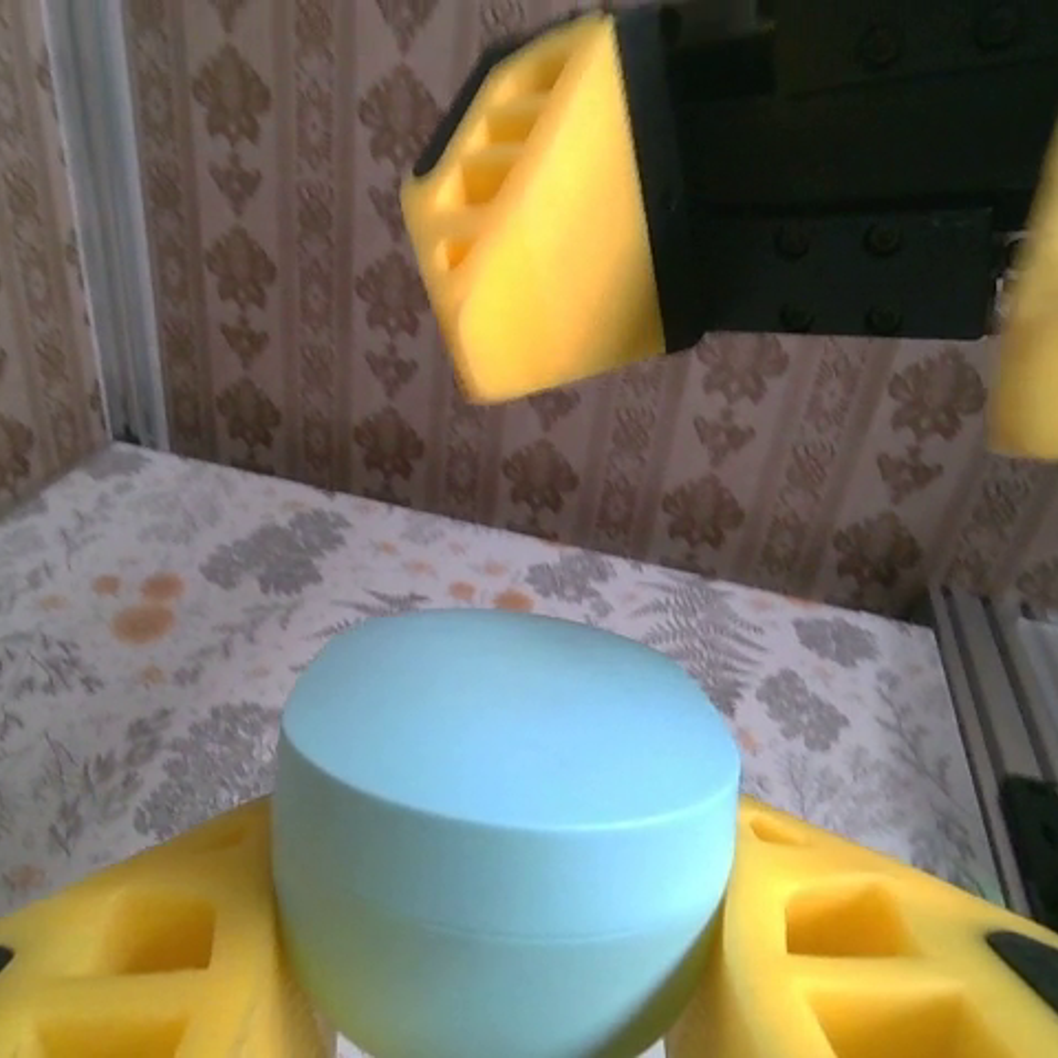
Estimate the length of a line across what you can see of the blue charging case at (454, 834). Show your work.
Real size ≈ 3.5 cm
Opposite edges: (274, 834), (732, 834)
Apparent size = 732 - 274 = 458 px
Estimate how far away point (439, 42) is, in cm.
60.4
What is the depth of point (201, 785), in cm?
46.4
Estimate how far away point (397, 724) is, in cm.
6.6
